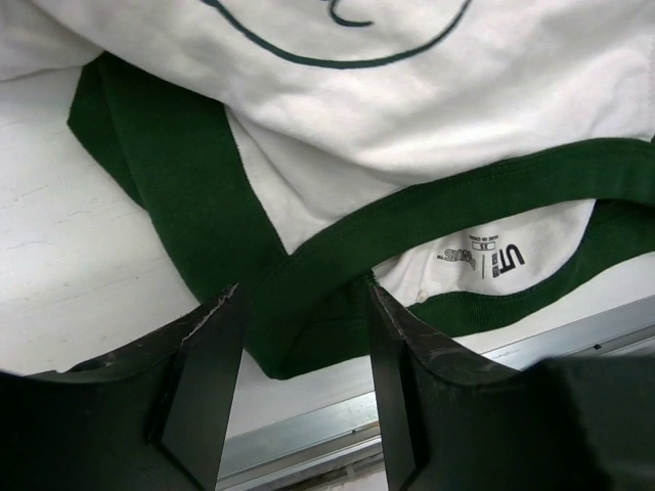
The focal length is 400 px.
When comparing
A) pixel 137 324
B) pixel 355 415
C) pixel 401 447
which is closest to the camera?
pixel 401 447

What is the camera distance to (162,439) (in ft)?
0.24

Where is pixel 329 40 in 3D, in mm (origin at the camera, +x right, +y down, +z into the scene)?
(3, -62, 119)

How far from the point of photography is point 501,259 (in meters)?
0.18

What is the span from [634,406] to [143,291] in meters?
0.18

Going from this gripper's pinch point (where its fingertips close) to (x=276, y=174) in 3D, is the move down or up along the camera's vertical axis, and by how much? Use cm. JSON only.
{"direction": "up", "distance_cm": 4.9}

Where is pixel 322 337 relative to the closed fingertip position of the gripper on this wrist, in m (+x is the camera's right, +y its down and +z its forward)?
(0.007, 0.023, 0.032)

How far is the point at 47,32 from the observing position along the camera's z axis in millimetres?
118

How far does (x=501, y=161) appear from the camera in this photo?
15.3 centimetres

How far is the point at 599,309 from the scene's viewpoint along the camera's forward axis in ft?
0.67

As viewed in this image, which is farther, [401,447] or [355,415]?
[355,415]

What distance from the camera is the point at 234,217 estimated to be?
0.16m

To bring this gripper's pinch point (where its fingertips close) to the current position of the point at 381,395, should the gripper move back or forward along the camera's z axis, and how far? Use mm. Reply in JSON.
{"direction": "back", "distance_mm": 36}

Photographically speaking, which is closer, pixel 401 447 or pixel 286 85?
pixel 401 447

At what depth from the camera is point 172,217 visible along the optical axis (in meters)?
0.16

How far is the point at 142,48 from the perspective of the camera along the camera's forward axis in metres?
0.12

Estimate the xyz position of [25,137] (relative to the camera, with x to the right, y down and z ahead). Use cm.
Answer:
(-12.0, -4.5, 16.1)

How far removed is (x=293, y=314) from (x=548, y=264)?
0.12 m

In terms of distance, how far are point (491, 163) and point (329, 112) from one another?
0.219 feet

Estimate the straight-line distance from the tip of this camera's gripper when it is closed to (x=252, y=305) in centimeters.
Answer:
3.0

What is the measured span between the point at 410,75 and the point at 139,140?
3.96 inches

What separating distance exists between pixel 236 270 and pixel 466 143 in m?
0.10

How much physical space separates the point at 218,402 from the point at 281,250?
7.4cm

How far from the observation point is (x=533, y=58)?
0.14m

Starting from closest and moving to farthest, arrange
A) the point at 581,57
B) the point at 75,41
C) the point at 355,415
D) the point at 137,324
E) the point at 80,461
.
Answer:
the point at 80,461 → the point at 75,41 → the point at 581,57 → the point at 137,324 → the point at 355,415

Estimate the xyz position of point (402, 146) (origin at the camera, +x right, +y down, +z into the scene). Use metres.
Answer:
(0.029, -0.036, 0.140)

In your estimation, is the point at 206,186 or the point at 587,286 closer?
the point at 206,186
